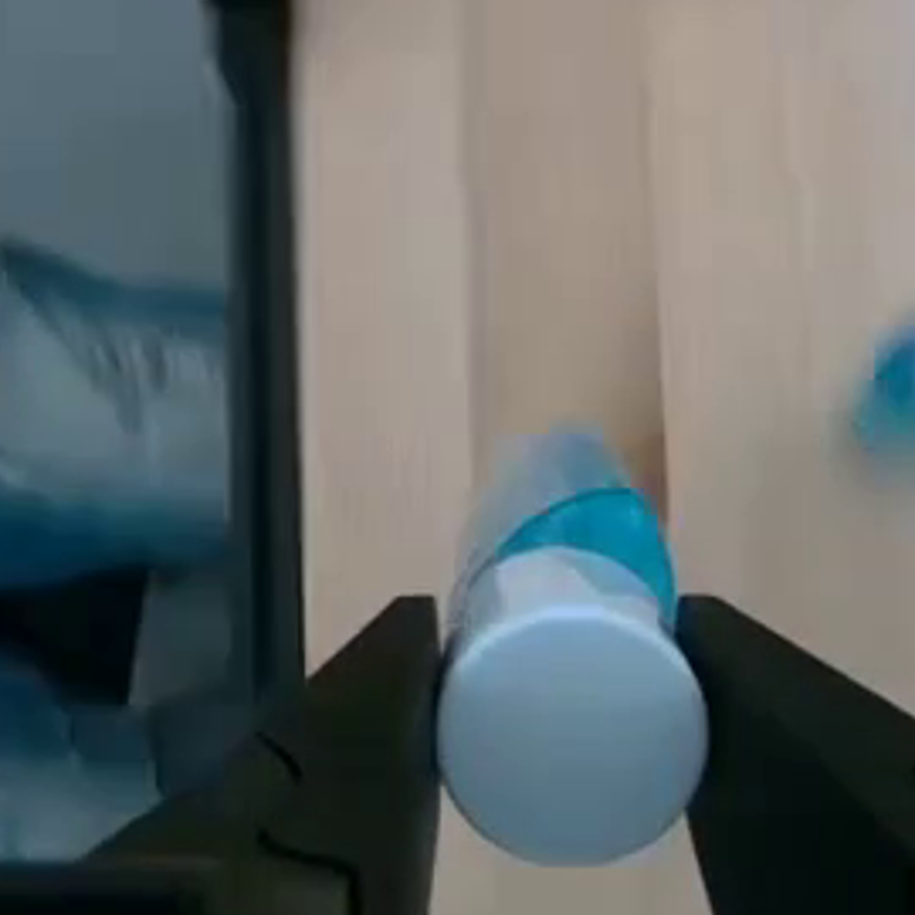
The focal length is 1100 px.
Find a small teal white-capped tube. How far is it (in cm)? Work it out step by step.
Location: (567, 669)
Edge pixels: (449, 648), (679, 648)
Size in the image = 679 - 449 = 230 px
Real size ~ 1.8 cm
Distance from the camera = focal length * real size / size in the image = 1100 * 1.8 / 230 = 8.6 cm
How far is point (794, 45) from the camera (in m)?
0.246
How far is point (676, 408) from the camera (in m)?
0.248
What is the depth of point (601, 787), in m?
0.087
